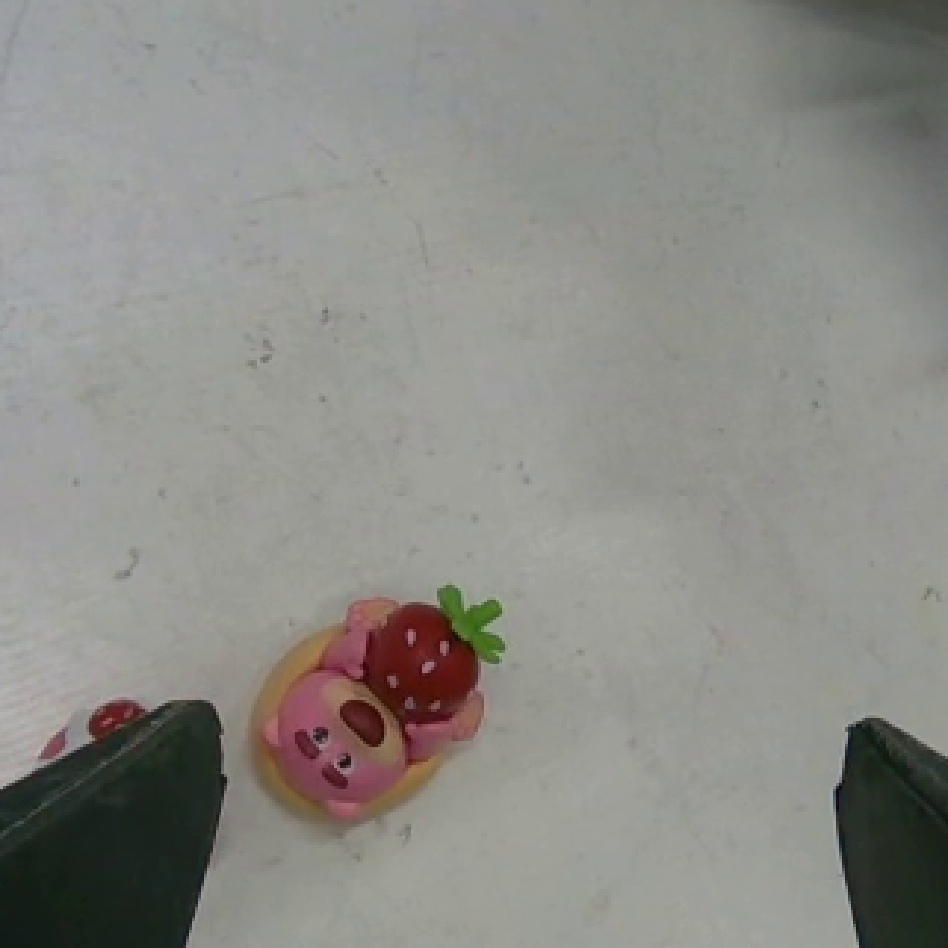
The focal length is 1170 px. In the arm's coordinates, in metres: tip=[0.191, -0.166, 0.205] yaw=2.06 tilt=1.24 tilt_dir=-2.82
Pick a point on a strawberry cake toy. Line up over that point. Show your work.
Strawberry cake toy: at (364, 707)
Where the gripper would land: (236, 861)
Offset right in the image ≈ 0.022 m
Offset up in the image ≈ 0.037 m
Image right, in the arm's axes = (cos(yaw), sin(yaw)) = (cos(2.06), sin(2.06)) = (-0.470, 0.883)
Image up, in the arm's axes = (-sin(yaw), cos(yaw)) = (-0.883, -0.470)
Move = offset right · image right + offset up · image up = 0.022 · (-0.470, 0.883) + 0.037 · (-0.883, -0.470) = (-0.043, 0.002) m
Goal = tip + move = (0.191, -0.166) + (-0.043, 0.002) = (0.148, -0.164) m
Distance to move = √((-0.043)² + 0.002²) = 0.043 m
Already lined up (within 0.02 m)? 0.043 ≥ 0.02, so no
